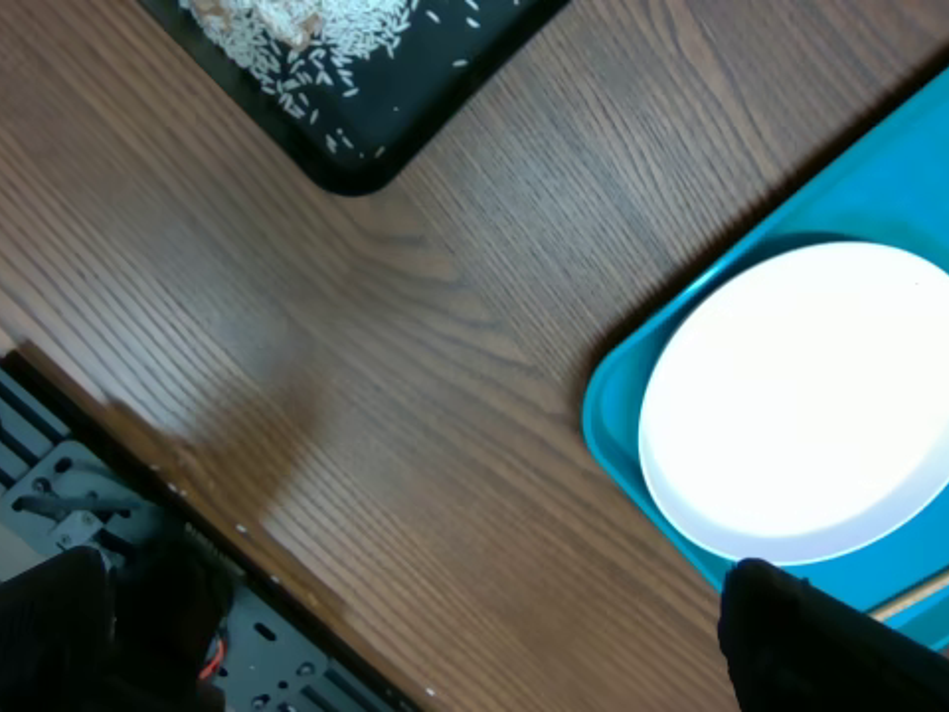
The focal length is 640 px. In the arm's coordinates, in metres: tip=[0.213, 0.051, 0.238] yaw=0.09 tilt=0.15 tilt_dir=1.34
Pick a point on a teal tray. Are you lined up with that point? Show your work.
Teal tray: pixel (934, 188)
Spot straight below the gripper: (396, 273)
Gap right in the picture ≈ 0.273 m
Gap up in the picture ≈ 0.046 m
Picture right, in the arm's axes = (cos(yaw), sin(yaw)) = (cos(0.09), sin(0.09)) = (0.996, 0.090)
Picture up, in the arm's axes = (-sin(yaw), cos(yaw)) = (-0.090, 0.996)
Move = gap right · picture right + gap up · picture up = 0.273 · (0.996, 0.090) + 0.046 · (-0.090, 0.996) = (0.268, 0.070) m
New position = tip + move = (0.213, 0.051) + (0.268, 0.070) = (0.481, 0.121) m
Length of the move = √(0.268² + 0.070²) = 0.277 m
Lined up (within 0.02 m)? 0.277 ≥ 0.02, so no
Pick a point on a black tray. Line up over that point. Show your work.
Black tray: pixel (414, 89)
Spot straight below the gripper: (396, 273)
Gap right in the picture ≈ 0.008 m
Gap up in the picture ≈ 0.089 m
Picture right, in the arm's axes = (cos(yaw), sin(yaw)) = (cos(0.09), sin(0.09)) = (0.996, 0.090)
Picture up, in the arm's axes = (-sin(yaw), cos(yaw)) = (-0.090, 0.996)
Move = gap right · picture right + gap up · picture up = 0.008 · (0.996, 0.090) + 0.089 · (-0.090, 0.996) = (0.000, 0.089) m
New position = tip + move = (0.213, 0.051) + (0.000, 0.089) = (0.213, 0.140) m
Length of the move = √(0.000² + 0.089²) = 0.089 m
Lined up before the move (within 0.02 m)? 0.089 ≥ 0.02, so no
